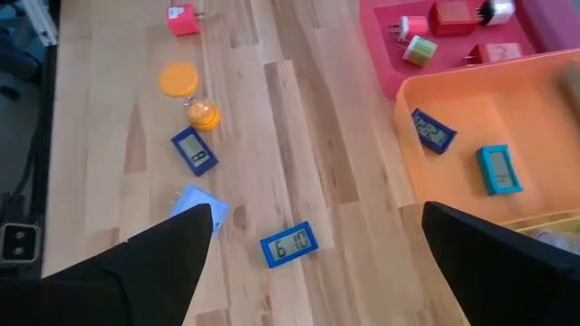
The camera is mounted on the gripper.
The real-world length of the blue clock near (288, 244) comes to approximately 6.2 centimeters.
To fit around the blue clock near (288, 244), the fingers should spread 3.5 centimeters.
The orange tray near (498, 102) sits 40.9 centimeters from the camera.
From the camera's viewpoint, the farther of the blue clock near (288, 244) and the red block near (454, 22) is the red block.
Straight-line distance, the blue clock near (288, 244) to the orange tray near (498, 102): 35.1 centimeters.
